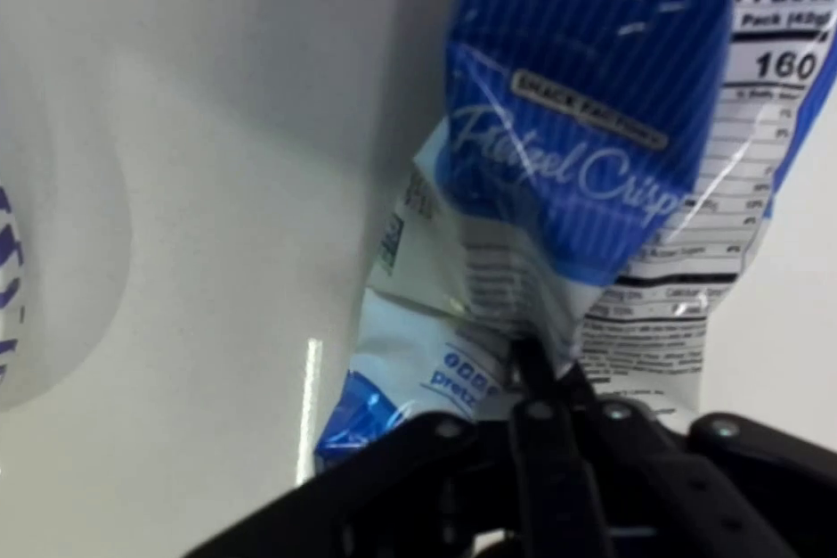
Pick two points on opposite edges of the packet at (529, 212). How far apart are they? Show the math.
Real size ≈ 7.4 cm
Edge pixels: (411, 174), (735, 280)
Apparent size = √((735 − 411)² + (280 − 174)²) = 341 px
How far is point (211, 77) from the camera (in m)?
0.18
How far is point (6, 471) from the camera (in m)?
0.23
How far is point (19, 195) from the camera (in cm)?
18.4
